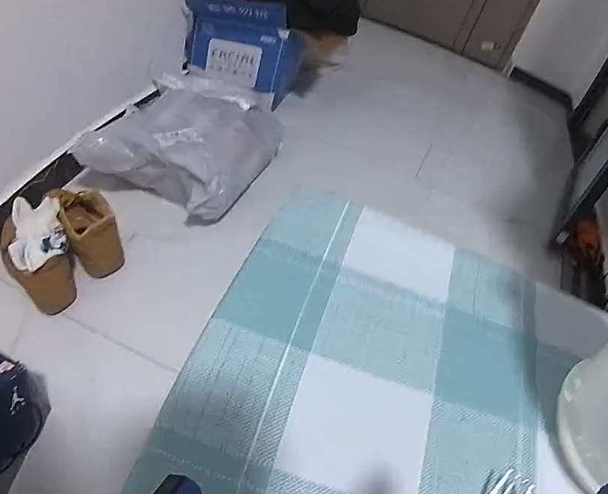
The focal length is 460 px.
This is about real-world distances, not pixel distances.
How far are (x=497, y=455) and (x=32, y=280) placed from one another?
72.8 centimetres

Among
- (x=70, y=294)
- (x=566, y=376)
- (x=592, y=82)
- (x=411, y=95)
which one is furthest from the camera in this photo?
(x=592, y=82)

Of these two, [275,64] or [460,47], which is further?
[460,47]

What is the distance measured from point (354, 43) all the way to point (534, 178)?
3.433ft

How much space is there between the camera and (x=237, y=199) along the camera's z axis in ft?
3.324

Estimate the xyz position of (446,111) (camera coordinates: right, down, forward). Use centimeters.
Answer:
(49.8, -52.1, 162.0)

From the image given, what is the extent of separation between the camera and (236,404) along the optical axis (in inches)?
8.89

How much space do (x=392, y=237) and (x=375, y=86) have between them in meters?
1.427

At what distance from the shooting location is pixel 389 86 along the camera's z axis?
1.664 meters

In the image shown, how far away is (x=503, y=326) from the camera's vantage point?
298 millimetres

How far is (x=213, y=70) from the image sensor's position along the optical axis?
1.259 meters

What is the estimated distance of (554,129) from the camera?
1823 millimetres

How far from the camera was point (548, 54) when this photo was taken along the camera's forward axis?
2063mm

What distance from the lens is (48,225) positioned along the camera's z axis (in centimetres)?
71.3

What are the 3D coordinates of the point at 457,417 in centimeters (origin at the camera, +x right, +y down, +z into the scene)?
(8.7, 9.6, 24.1)

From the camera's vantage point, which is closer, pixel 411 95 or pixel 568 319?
pixel 568 319

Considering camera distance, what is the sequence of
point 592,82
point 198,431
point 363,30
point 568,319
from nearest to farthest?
point 198,431 → point 568,319 → point 592,82 → point 363,30

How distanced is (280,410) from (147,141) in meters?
0.764

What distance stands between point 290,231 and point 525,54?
2368mm

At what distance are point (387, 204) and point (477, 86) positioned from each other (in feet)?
3.918

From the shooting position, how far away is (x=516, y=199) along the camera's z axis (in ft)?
4.186

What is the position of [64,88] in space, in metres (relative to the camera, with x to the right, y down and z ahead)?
(-0.513, -0.358, 0.855)

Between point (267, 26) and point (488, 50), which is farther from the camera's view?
point (488, 50)
